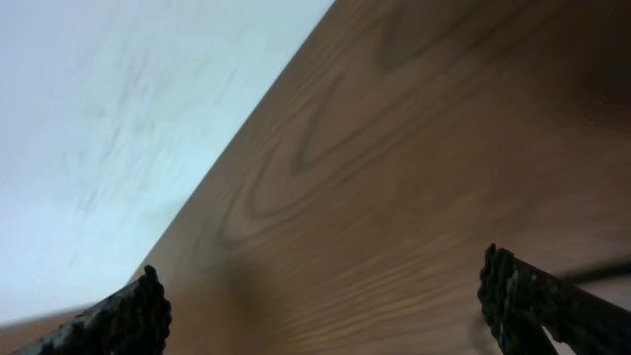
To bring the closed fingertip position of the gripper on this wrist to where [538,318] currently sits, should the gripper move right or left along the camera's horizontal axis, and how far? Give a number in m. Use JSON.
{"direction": "right", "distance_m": 0.050}

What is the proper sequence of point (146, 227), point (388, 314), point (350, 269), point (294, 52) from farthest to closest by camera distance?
point (146, 227), point (294, 52), point (350, 269), point (388, 314)

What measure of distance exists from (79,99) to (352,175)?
0.875 ft

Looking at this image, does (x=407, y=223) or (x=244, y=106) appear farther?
(x=244, y=106)

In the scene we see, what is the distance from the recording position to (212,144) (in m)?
0.43

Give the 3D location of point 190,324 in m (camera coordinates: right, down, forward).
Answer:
(-0.205, 0.250, 0.535)

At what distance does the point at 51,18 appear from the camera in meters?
0.23

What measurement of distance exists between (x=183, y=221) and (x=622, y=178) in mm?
553

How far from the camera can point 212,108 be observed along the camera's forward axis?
0.38 metres

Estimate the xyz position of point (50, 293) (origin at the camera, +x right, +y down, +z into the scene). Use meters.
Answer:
(-0.584, 0.262, 0.707)

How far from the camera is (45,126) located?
12.34 inches

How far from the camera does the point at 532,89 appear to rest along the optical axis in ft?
0.60

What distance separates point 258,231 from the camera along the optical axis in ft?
1.27

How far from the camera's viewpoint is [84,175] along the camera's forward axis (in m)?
0.40

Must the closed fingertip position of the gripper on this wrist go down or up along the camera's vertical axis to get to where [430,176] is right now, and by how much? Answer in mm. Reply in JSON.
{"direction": "up", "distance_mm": 35}

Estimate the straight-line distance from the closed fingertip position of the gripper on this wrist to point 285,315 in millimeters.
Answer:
282

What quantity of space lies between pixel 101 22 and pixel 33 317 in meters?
0.92

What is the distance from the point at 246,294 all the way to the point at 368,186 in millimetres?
236

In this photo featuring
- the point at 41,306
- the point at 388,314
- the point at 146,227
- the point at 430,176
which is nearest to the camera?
the point at 430,176

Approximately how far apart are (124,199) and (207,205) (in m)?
0.12

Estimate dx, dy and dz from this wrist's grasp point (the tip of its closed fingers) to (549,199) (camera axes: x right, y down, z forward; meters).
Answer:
(0.134, -0.022, 0.084)

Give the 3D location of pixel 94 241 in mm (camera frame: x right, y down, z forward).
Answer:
(-388, 116, 564)

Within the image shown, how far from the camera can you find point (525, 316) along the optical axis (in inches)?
2.88

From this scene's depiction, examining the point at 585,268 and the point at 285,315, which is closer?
the point at 585,268

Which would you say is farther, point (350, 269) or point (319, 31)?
point (319, 31)

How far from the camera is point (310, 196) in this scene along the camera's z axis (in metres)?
0.32

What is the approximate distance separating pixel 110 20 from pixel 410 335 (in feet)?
1.10
